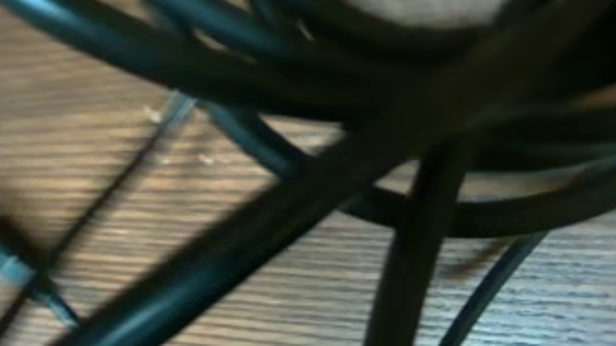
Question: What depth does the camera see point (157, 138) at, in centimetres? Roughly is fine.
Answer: Close to 17 centimetres.

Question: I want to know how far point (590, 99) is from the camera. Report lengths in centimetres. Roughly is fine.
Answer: About 12 centimetres.

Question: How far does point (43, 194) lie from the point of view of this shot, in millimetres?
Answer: It's 186 millimetres away.

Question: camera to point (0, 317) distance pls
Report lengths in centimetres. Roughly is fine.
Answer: Its depth is about 20 centimetres.

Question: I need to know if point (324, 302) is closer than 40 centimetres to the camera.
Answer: yes

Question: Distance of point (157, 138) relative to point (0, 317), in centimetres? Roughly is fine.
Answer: It comes to 10 centimetres.

